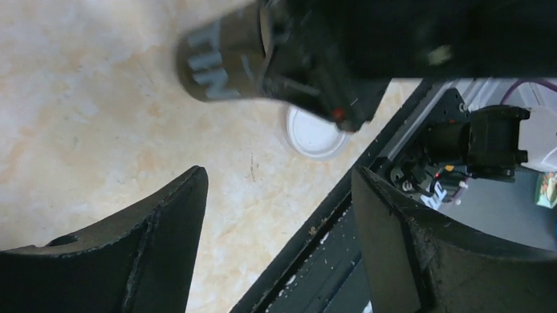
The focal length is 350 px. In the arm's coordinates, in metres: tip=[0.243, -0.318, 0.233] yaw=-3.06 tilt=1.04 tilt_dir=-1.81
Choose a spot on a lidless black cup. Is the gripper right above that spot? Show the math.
Lidless black cup: at (219, 50)
Going straight down, the gripper lands at: (173, 169)
Offset right in the picture ≈ 0.010 m
Offset up in the picture ≈ 0.090 m
Picture right, in the arm's axes = (cos(yaw), sin(yaw)) = (cos(-3.06), sin(-3.06)) = (-0.997, -0.082)
Picture up, in the arm's axes = (-sin(yaw), cos(yaw)) = (0.082, -0.997)
Move = offset right × picture right + offset up × picture up = 0.010 × (-0.997, -0.082) + 0.090 × (0.082, -0.997) = (-0.003, -0.091) m
New position = tip + move = (0.243, -0.318) + (-0.003, -0.091) = (0.240, -0.409) m
Length of the move = √((-0.003)² + (-0.091)²) = 0.091 m
Lined up (within 0.02 m)? 0.091 ≥ 0.02, so no
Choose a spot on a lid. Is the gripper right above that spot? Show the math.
Lid: at (319, 140)
Going straight down, the gripper lands at: (173, 169)
Offset right in the picture ≈ 0.174 m
Offset up in the picture ≈ 0.036 m
Picture right, in the arm's axes = (cos(yaw), sin(yaw)) = (cos(-3.06), sin(-3.06)) = (-0.997, -0.082)
Picture up, in the arm's axes = (-sin(yaw), cos(yaw)) = (0.082, -0.997)
Move = offset right × picture right + offset up × picture up = 0.174 × (-0.997, -0.082) + 0.036 × (0.082, -0.997) = (-0.171, -0.050) m
New position = tip + move = (0.243, -0.318) + (-0.171, -0.050) = (0.072, -0.368) m
Length of the move = √((-0.171)² + (-0.050)²) = 0.178 m
Lined up (within 0.02 m)? 0.178 ≥ 0.02, so no
